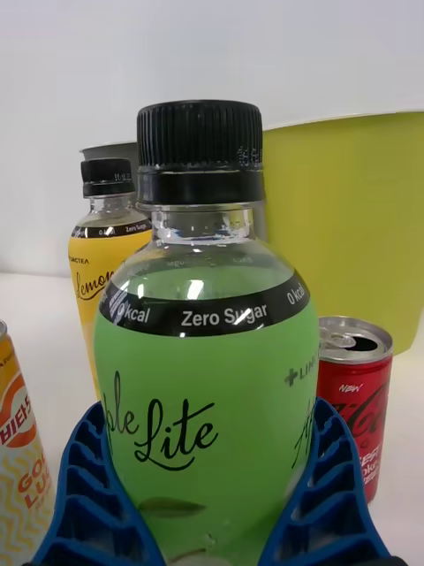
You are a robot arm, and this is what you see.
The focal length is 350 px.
Operator: how far is it the surface at (316, 96) to the green bottle seen at (208, 371)
(in mm)
Robot: around 441 mm
Operator: Give the 3D distance separating the surface at (81, 94) and the surface at (253, 367). (in mm)
Robot: around 602 mm
Operator: Based on this photo, what's the distance between the surface at (270, 236) and the surface at (211, 322)? (in mm)
Robot: around 301 mm
Operator: Calculate the distance from the surface at (74, 103) to the surface at (396, 295). (in mm)
Robot: around 549 mm
Operator: How far off is the surface at (396, 295) from whoever took this picture? (in mm)
Robot: around 324 mm
